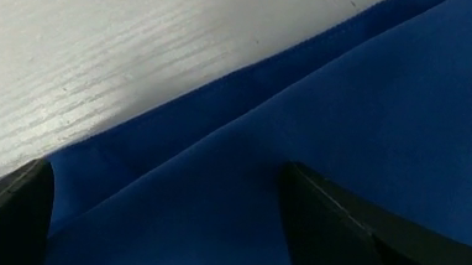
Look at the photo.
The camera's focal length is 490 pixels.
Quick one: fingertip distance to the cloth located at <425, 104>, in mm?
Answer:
81 mm.
